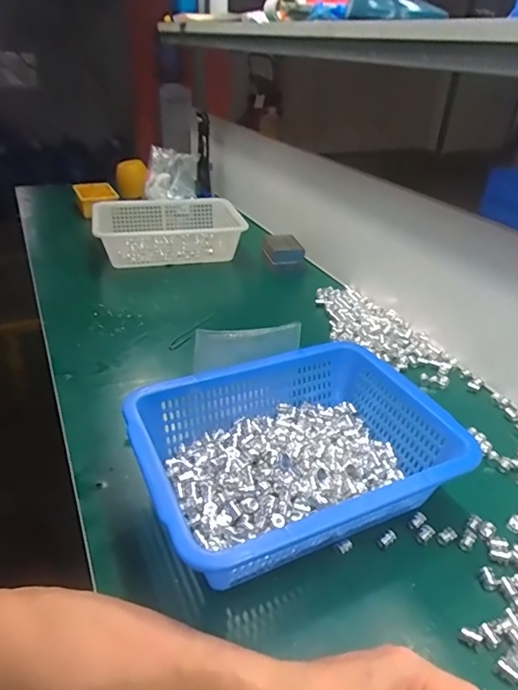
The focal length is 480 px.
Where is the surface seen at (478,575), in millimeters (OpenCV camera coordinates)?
(204, 214, 449)

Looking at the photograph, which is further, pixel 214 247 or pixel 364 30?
pixel 214 247

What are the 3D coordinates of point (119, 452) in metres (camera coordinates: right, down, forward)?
(-0.161, 0.124, 0.560)

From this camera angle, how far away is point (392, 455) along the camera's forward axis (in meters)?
0.543

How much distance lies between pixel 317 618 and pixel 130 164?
4.671 ft

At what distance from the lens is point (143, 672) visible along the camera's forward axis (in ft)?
1.033

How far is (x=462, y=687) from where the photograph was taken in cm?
30.0

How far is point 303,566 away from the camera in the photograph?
0.447 meters

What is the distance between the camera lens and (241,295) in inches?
40.12

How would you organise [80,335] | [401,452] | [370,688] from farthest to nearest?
[80,335]
[401,452]
[370,688]

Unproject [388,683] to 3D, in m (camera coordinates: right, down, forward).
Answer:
(0.078, 0.205, 0.293)

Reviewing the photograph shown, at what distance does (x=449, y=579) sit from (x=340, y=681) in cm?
19.9

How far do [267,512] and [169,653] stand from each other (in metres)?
0.154

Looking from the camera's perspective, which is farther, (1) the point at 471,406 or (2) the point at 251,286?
(2) the point at 251,286

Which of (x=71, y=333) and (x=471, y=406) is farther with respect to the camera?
(x=71, y=333)

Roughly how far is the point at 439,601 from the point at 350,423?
0.208 m

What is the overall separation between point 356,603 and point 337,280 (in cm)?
68.4

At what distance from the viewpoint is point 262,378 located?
0.568 m

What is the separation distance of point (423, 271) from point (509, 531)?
48.3 cm

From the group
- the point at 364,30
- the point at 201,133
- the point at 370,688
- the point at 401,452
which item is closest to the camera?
the point at 370,688

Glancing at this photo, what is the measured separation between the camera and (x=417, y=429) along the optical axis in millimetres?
534

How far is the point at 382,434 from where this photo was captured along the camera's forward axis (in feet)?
1.868

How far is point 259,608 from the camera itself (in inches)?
17.17
